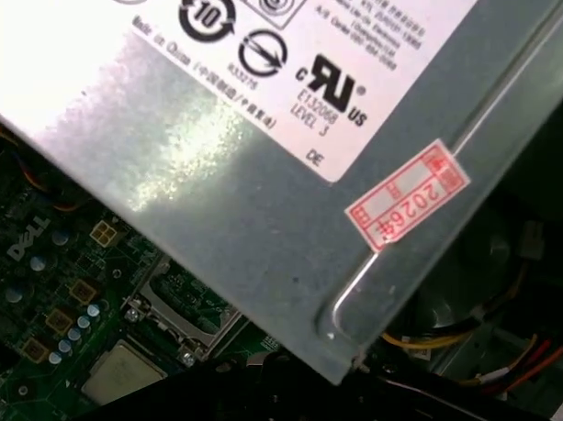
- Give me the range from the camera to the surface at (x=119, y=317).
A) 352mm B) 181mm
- B) 181mm
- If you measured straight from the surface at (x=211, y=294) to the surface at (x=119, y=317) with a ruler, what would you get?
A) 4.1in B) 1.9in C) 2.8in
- B) 1.9in
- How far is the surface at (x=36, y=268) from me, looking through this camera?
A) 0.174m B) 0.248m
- A) 0.174m
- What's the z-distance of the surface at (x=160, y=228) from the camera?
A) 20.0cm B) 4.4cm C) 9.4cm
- B) 4.4cm
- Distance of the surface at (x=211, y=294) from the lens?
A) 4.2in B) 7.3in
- B) 7.3in
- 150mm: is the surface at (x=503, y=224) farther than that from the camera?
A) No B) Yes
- B) Yes
